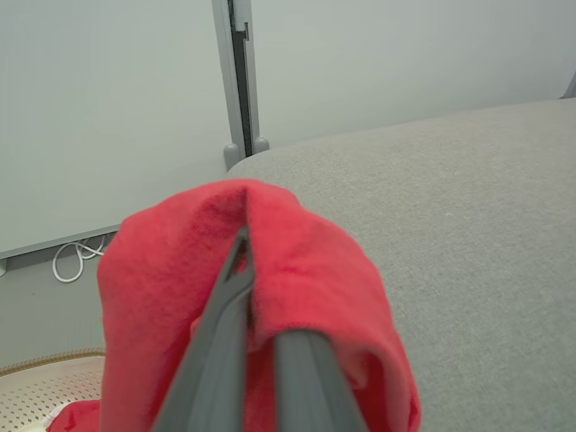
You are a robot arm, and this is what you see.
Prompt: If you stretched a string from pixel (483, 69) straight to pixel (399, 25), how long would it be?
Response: 0.330m

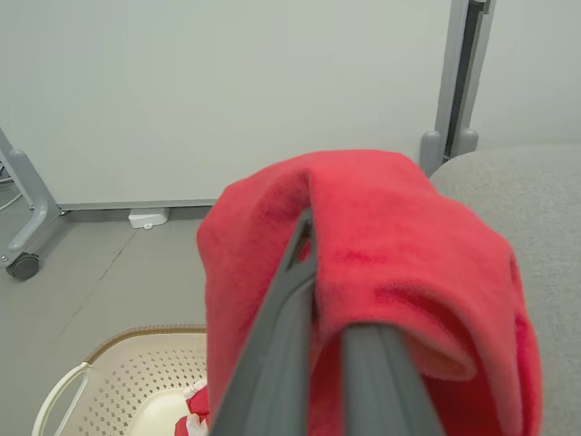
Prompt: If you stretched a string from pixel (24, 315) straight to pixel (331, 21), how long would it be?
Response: 0.864m

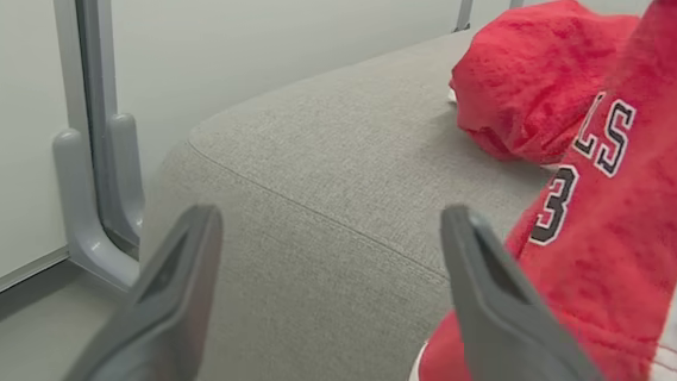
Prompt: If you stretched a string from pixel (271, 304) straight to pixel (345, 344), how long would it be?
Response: 0.071m

